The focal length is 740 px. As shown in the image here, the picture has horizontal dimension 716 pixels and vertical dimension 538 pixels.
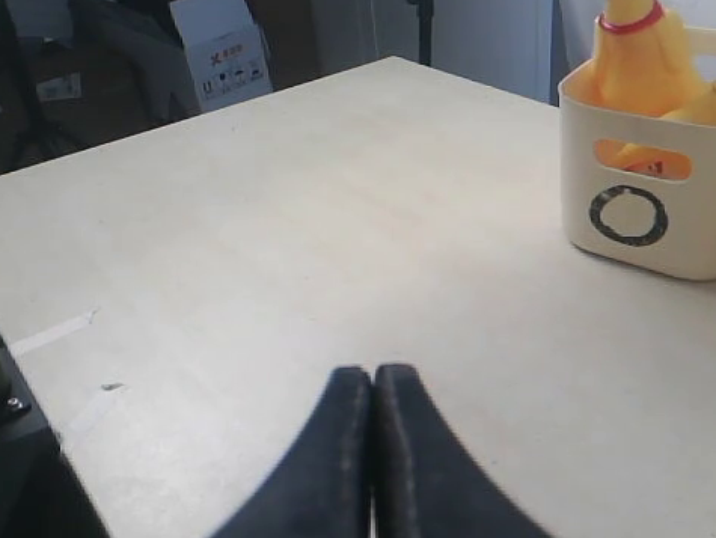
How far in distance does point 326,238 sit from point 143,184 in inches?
10.63

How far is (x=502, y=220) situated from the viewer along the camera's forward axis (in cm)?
72.4

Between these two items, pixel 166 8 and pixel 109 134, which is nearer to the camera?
pixel 166 8

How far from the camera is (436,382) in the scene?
1.773 ft

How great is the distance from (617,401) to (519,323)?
0.343 feet

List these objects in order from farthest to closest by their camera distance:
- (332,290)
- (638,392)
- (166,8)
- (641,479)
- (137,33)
(137,33) → (166,8) → (332,290) → (638,392) → (641,479)

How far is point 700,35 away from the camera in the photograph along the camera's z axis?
0.724 metres

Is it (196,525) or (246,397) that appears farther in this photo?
(246,397)

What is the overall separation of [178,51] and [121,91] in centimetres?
33.7

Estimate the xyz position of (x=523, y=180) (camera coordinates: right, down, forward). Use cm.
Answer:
(17.8, -9.5, 78.8)

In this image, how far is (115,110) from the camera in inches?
79.32

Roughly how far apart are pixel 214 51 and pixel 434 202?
1.196 metres

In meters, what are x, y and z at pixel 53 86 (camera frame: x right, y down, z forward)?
(-0.772, -0.464, 1.889)

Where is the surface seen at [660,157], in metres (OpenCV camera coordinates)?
(0.239, -0.088, 0.580)

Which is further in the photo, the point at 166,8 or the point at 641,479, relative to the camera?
the point at 166,8

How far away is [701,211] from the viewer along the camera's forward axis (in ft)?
1.875

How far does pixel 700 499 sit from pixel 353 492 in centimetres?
42.2

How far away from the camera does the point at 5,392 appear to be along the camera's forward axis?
53.7 centimetres

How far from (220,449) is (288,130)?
553mm

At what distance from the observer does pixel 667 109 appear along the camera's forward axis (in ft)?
1.966

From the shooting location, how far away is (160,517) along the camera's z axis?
1.527 ft

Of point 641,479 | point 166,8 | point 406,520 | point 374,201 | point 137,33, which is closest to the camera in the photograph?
point 406,520

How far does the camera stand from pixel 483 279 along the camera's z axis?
2.106 feet
